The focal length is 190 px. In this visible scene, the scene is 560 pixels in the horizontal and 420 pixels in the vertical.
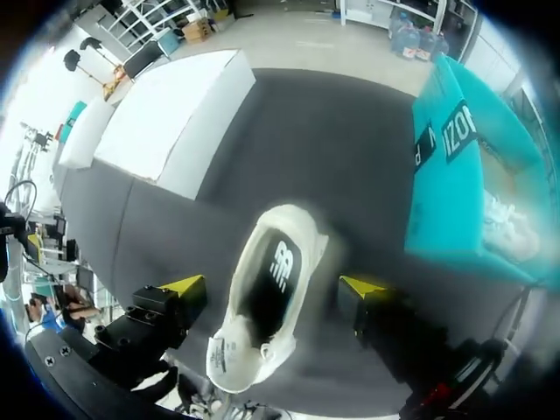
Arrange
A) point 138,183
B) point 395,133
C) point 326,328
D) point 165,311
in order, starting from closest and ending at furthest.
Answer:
point 165,311, point 326,328, point 395,133, point 138,183

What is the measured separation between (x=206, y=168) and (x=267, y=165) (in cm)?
11.3

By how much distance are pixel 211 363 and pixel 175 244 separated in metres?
0.249

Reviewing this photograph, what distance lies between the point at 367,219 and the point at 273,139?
198 millimetres

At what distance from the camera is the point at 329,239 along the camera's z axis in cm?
25.4

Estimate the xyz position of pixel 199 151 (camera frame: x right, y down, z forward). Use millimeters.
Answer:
(-125, -98, 278)

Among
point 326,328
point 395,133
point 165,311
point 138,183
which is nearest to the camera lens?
point 165,311

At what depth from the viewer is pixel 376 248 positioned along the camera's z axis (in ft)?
0.775

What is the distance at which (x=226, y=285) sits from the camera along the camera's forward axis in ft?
0.898

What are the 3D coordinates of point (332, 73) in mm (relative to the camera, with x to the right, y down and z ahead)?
(124, -291, 298)

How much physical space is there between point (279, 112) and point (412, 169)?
10.07 inches

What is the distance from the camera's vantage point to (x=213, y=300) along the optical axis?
0.274m

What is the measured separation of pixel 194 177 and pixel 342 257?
0.268 meters

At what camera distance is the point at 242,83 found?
30.0 centimetres

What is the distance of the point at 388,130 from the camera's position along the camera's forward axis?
0.257 meters

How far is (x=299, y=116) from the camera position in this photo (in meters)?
0.296

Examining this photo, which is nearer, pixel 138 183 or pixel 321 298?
pixel 321 298

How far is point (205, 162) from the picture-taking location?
30.4 cm

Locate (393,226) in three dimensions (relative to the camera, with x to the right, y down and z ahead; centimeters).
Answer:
(17.8, 2.3, 23.5)

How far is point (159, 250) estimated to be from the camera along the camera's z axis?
1.030ft

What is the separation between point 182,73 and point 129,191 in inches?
12.45

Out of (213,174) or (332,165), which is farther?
(213,174)

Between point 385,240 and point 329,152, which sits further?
point 329,152
